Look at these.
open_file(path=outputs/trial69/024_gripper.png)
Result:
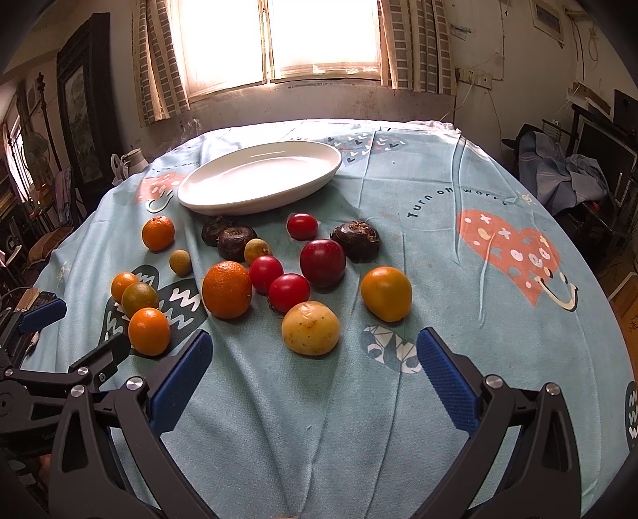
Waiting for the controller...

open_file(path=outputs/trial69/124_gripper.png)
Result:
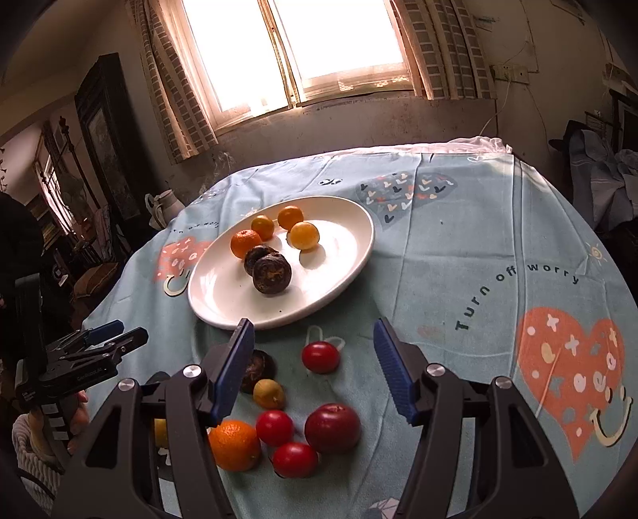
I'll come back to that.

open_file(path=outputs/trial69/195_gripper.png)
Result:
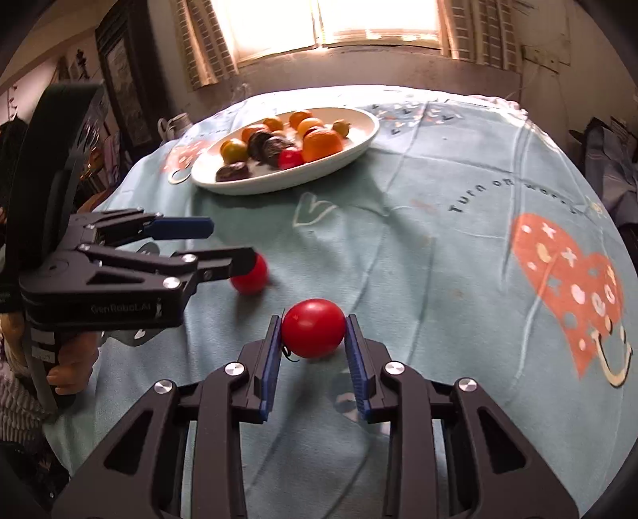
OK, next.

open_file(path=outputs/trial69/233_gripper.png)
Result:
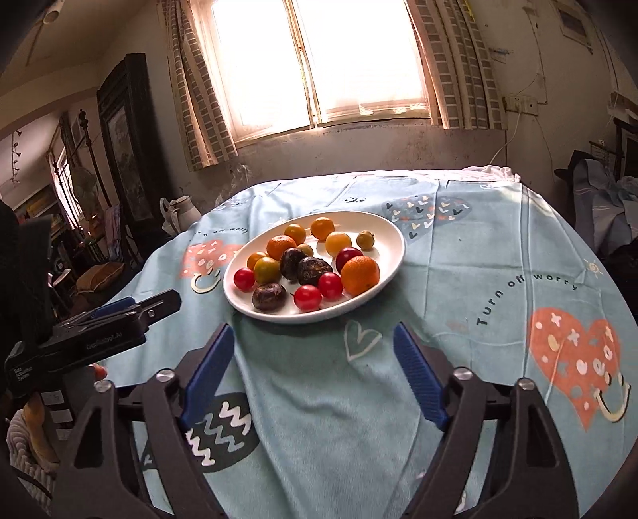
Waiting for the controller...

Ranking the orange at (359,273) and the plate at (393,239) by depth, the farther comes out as the plate.
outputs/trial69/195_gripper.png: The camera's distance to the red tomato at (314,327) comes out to 10.7 cm.
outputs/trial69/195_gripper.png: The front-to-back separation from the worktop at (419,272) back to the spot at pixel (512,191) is 2.7 cm.
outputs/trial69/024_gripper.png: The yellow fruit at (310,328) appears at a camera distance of 14.5 cm.
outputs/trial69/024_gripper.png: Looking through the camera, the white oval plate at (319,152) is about 39.6 cm away.
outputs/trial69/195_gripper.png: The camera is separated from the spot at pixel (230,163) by 29.1 cm.
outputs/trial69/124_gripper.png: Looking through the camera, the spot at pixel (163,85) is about 83.3 cm away.
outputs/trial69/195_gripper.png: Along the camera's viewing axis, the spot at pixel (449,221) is 17.8 cm out.
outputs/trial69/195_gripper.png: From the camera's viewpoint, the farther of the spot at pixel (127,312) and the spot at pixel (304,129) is the spot at pixel (304,129).
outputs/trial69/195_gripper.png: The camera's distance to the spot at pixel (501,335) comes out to 10.7 cm.
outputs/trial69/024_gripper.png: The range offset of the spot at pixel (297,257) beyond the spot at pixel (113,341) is 13.2 cm.
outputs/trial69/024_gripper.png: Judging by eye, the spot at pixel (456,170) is 34.3 cm from the camera.
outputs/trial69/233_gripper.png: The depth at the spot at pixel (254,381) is 21.6 cm.
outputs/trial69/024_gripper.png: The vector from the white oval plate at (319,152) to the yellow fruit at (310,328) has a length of 33.9 cm.
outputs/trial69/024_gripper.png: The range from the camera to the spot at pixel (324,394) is 13.9 cm.
